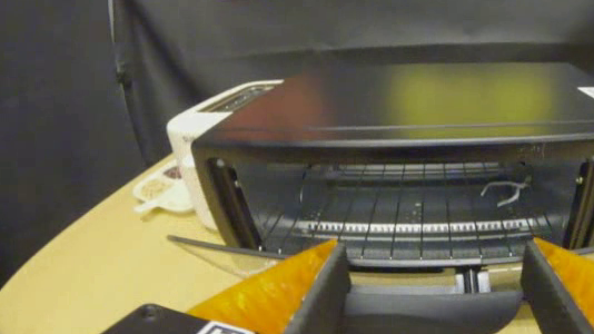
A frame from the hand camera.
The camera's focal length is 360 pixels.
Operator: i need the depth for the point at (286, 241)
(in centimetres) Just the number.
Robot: 32.6
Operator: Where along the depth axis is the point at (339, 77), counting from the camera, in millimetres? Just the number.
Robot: 345
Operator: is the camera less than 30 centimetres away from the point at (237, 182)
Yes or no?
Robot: yes
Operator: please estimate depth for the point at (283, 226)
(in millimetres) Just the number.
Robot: 325
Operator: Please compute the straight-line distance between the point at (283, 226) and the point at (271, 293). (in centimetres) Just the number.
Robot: 20.6
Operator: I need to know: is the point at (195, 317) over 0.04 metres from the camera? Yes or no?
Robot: yes
